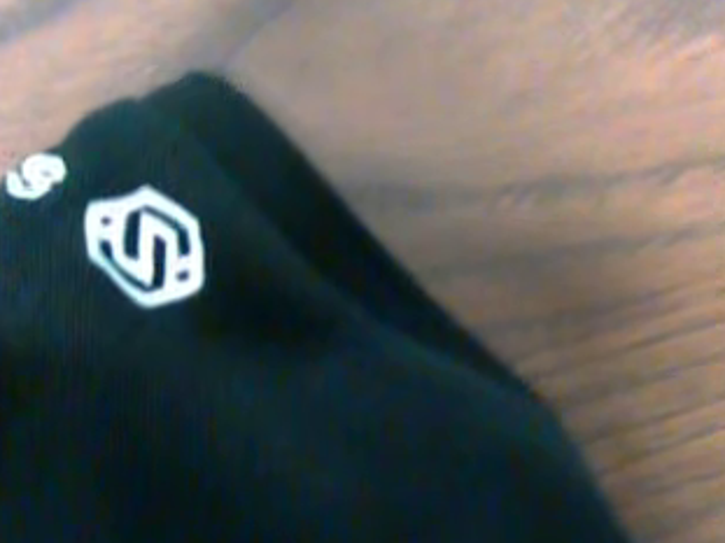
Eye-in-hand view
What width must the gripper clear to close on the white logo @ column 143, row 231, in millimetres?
19 millimetres
